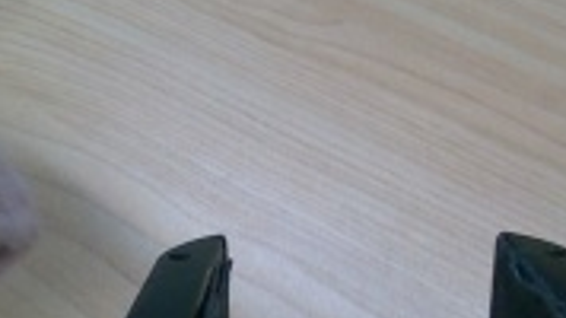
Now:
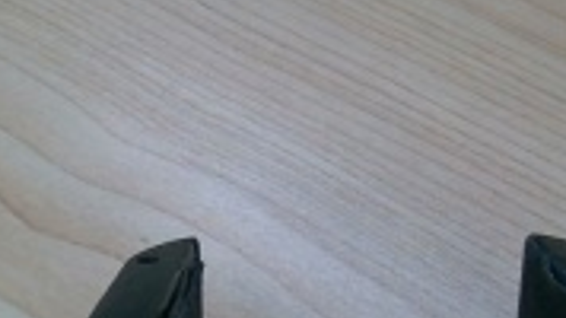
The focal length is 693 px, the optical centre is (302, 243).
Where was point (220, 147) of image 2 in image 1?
[266, 224]
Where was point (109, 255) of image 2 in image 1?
hidden
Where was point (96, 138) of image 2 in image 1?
[177, 219]
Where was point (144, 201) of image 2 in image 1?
hidden
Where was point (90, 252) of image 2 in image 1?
hidden
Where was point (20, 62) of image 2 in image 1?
[117, 163]
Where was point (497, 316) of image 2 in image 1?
out of view
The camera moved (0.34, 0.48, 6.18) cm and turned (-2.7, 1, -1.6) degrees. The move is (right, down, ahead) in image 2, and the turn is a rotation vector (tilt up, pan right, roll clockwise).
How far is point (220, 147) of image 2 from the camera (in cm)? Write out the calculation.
Same point in image 1: (266, 224)
Lens distortion: small
Without the rotation = (266, 224) rotated by (2.7, -1, 1.6) degrees = (255, 190)
Disparity in y = 190 - 147 = 43 px
Pixels from centre = 190 - 243 = -53 px
Depth = (focal length × move down - pixels from centre × move ahead) / disparity = (693 × 0.48 - (-53) × 6.18) / 43 = (332.64 - (-327.54)) / 43 = 660.18 / 43 = 15.4 cm
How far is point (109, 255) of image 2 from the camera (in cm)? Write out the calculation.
Same point in image 1: hidden, so can't triangulate
Estimated depth ≈ 13.9 cm
